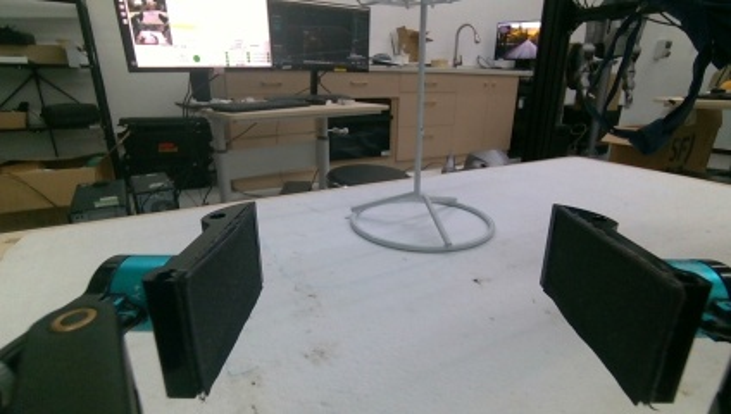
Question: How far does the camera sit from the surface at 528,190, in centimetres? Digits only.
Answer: 47.9

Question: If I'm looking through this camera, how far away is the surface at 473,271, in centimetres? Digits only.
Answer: 28.0

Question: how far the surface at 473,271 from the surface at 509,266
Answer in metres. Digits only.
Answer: 0.032

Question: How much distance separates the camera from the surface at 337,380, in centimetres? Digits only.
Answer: 18.0

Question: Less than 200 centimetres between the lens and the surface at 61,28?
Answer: no

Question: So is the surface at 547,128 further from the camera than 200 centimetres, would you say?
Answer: no

